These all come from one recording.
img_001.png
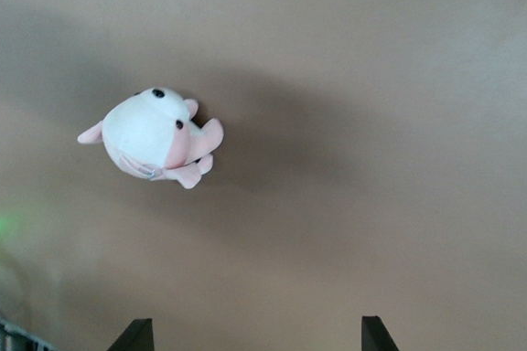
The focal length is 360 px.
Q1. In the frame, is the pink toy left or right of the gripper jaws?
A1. left

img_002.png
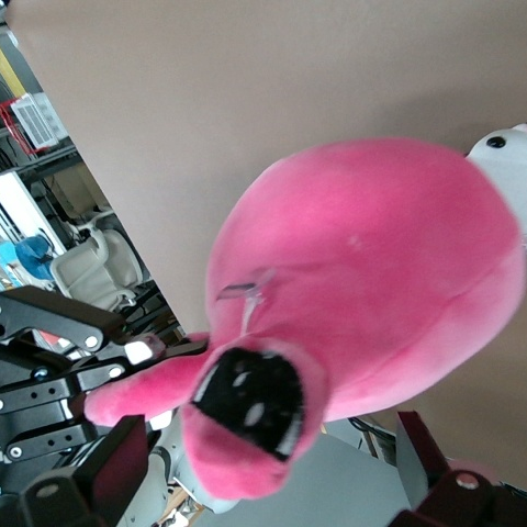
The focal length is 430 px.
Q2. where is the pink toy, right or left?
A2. right

